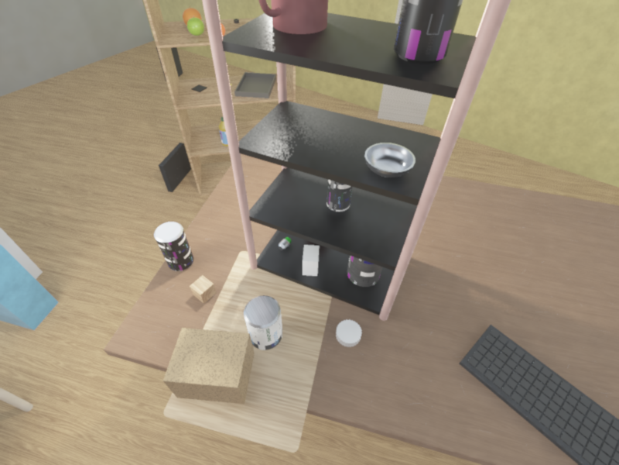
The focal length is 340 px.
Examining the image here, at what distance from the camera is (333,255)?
907mm

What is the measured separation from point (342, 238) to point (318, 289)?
18.6 centimetres

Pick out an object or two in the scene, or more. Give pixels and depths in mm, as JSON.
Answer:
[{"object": "keyboard", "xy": [545, 399], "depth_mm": 671}, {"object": "cap", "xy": [348, 333], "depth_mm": 755}, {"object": "can", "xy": [264, 322], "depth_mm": 668}, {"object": "cube", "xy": [203, 289], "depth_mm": 799}]

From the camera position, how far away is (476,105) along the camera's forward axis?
240.9 cm

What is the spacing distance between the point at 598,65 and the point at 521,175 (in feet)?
2.309

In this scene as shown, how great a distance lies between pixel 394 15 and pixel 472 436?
8.325ft

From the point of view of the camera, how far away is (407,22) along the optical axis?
42.2 cm

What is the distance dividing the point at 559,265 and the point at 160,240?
1.027m

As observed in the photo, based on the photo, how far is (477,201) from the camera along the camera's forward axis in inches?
42.61

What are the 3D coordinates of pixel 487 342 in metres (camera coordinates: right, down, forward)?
(0.391, 0.242, 0.748)

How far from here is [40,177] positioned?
218.7 cm

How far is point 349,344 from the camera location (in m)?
0.745

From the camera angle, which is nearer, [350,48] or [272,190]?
[350,48]

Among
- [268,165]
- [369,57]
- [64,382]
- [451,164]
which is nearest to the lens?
[369,57]

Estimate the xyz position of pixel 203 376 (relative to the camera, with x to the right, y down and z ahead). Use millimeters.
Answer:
(-189, 257, 611)

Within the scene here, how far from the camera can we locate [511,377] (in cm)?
70.1

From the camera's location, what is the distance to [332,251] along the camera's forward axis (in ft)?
3.006

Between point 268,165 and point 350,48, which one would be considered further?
point 268,165
